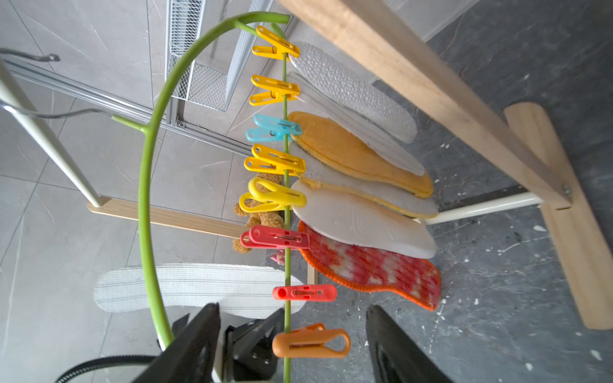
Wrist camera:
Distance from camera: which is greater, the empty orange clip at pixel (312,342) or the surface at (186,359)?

the empty orange clip at pixel (312,342)

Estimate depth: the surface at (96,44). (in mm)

516 mm

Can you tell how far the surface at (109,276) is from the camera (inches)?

10.3 in

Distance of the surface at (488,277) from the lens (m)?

0.262 m

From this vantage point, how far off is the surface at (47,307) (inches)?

21.9 in

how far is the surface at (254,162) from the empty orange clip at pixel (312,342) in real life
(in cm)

14.0 cm

